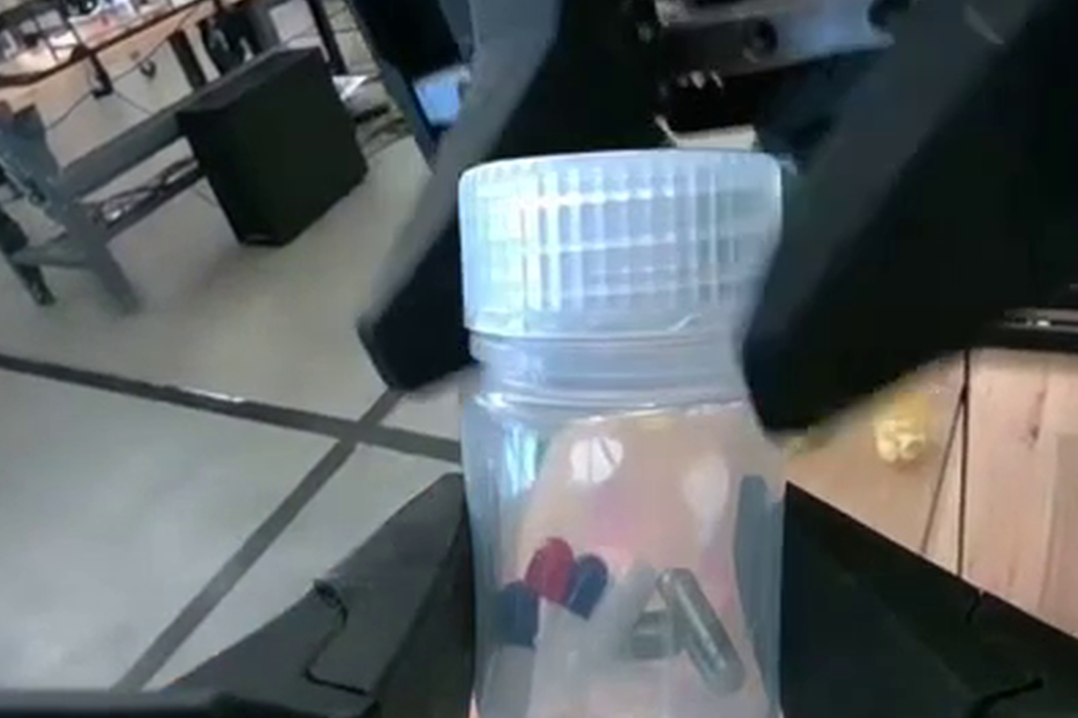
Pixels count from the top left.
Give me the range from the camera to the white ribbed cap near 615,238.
86 mm
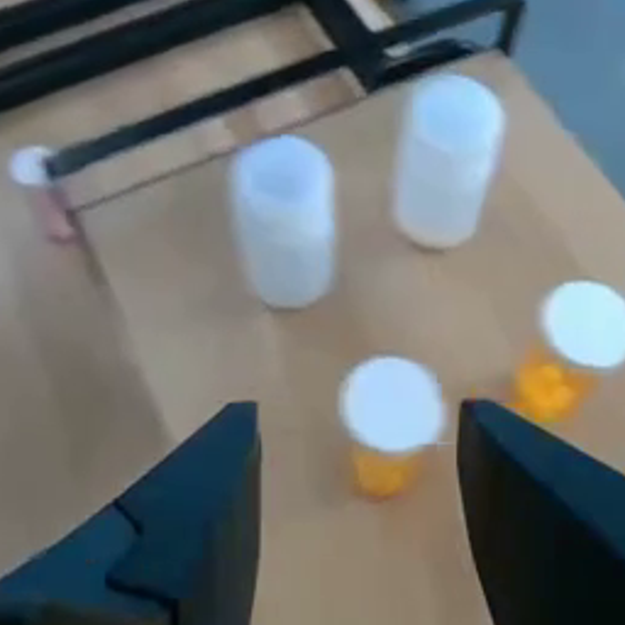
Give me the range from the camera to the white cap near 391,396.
211 mm
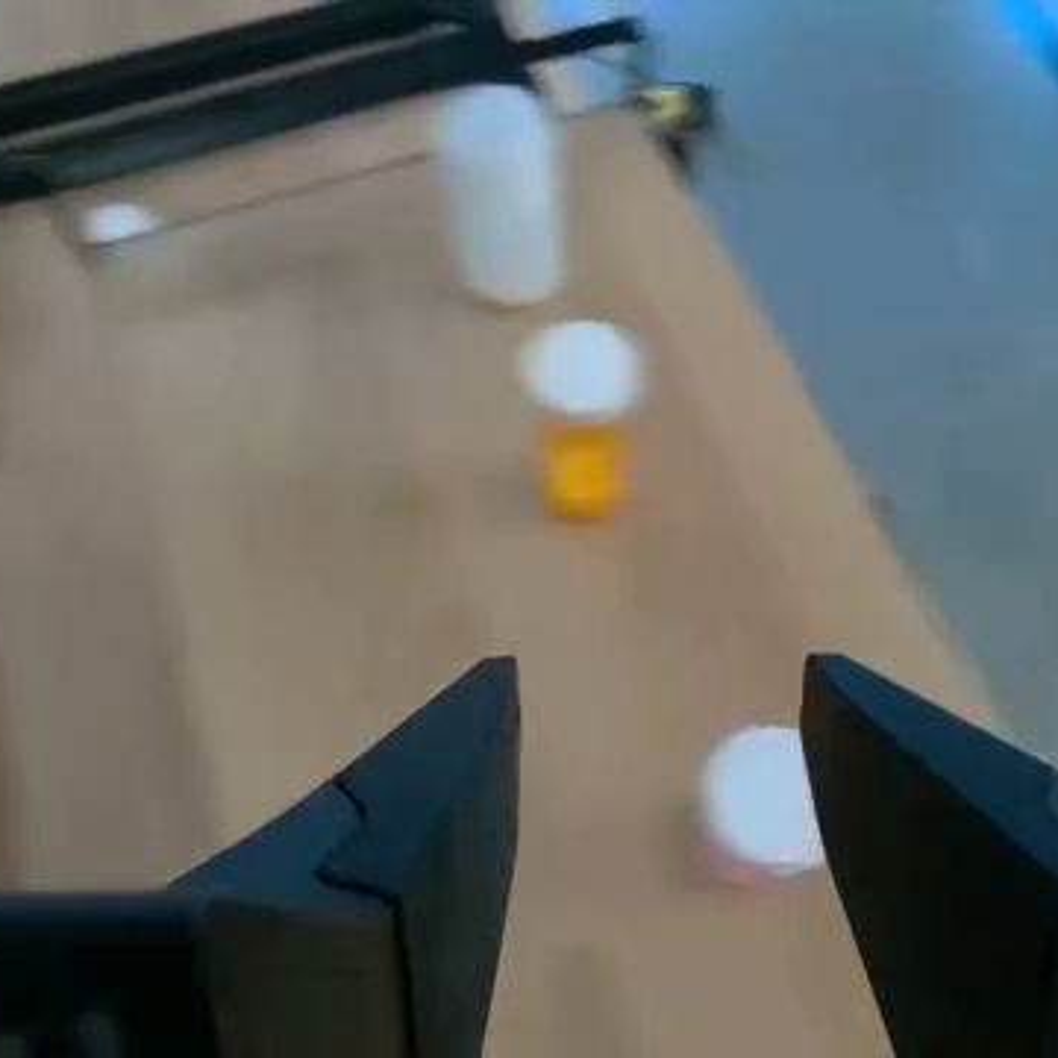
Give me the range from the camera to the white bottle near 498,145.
260 mm
